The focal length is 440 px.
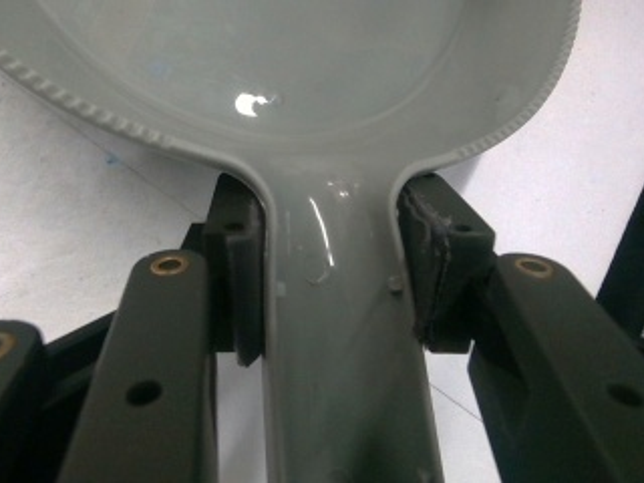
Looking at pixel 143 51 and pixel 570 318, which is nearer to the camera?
pixel 570 318

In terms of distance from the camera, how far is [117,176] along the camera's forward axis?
4.46 inches

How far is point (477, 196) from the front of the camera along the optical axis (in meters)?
0.15

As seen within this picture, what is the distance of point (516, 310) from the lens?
0.07 metres

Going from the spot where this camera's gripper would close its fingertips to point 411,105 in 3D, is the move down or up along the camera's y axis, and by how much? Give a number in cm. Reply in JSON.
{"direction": "up", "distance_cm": 3.6}

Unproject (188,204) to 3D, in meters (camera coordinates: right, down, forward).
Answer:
(-0.037, -0.010, 0.119)

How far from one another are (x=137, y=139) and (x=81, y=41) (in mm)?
41

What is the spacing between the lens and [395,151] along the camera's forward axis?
112 millimetres

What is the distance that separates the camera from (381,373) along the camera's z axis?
8.2cm

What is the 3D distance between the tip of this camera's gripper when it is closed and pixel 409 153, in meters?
0.03

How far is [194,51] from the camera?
0.375ft

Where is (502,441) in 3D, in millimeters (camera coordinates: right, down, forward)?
(30, 34, 74)

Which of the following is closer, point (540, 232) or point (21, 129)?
point (21, 129)

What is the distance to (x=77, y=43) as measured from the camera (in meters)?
0.10

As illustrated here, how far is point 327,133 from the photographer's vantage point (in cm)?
12.3

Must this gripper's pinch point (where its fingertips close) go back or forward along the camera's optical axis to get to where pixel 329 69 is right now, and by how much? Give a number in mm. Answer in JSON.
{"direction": "forward", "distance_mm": 21}

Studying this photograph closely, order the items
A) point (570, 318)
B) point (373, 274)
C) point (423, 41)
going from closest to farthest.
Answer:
point (570, 318)
point (373, 274)
point (423, 41)

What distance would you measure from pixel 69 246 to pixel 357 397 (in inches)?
3.17

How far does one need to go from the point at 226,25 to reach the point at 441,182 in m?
0.07

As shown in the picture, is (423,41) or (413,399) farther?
(423,41)

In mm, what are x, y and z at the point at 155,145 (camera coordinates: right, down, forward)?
(-34, -19, 87)

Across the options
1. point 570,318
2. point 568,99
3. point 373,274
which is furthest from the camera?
point 568,99

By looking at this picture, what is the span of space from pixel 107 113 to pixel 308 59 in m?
0.06

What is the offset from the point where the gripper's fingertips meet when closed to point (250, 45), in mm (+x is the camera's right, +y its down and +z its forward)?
(-19, -50, 13)

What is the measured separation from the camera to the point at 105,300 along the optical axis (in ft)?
0.35
